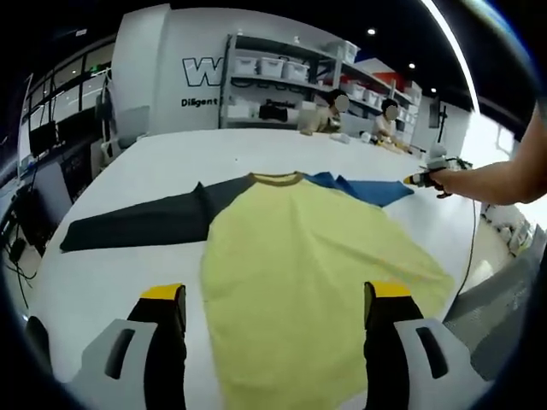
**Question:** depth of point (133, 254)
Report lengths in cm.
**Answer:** It's roughly 18.4cm from the lens.

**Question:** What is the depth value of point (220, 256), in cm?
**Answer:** 21.2cm.

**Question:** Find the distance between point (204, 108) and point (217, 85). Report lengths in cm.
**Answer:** My estimate is 36.9cm.

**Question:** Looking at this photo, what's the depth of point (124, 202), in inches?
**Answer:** 10.8in or so.

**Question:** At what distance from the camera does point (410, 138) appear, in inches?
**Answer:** Estimated at 148.4in.

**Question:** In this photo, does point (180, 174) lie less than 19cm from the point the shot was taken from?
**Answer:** no

